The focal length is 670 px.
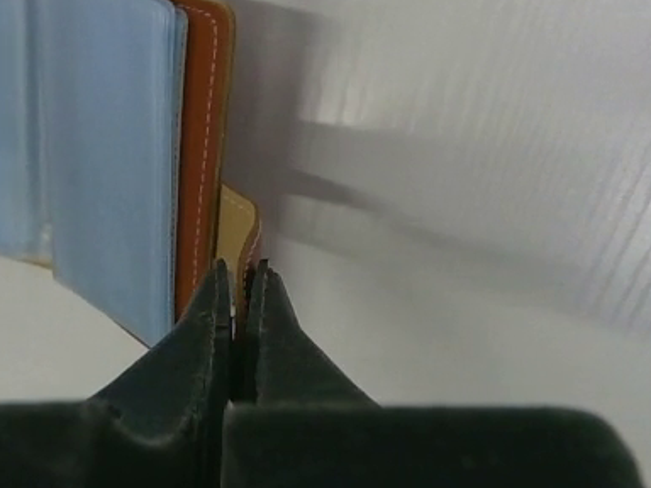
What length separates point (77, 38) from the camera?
0.17 metres

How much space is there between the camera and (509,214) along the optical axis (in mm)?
172

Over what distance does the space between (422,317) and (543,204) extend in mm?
46

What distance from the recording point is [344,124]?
175 mm

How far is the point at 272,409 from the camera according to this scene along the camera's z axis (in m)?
0.04

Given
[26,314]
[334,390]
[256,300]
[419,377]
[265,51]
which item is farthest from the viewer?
[26,314]

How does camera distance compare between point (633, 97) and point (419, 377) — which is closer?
point (633, 97)

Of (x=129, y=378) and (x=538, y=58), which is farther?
(x=538, y=58)

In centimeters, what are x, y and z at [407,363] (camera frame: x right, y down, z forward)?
(2.4, 3.4, 19.9)

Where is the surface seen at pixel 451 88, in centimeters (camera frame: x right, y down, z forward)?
(3.1, -3.8, 16.4)

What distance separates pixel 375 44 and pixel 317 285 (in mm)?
71

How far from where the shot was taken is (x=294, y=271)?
19.8 centimetres

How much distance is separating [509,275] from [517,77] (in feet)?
0.17

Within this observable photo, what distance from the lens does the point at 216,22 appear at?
15.1cm

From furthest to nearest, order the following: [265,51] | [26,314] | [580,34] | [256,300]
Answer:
[26,314] > [265,51] > [580,34] > [256,300]

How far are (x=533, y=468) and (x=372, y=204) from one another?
5.89 inches

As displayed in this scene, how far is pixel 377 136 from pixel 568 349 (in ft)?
0.25

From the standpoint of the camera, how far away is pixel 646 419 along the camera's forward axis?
0.18m

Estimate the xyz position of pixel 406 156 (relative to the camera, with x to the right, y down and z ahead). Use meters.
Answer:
(0.021, -0.023, 0.174)

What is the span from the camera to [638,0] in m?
0.14

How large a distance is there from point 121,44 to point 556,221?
117mm

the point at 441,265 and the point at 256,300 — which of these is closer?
the point at 256,300

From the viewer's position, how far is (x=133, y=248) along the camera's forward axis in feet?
0.59
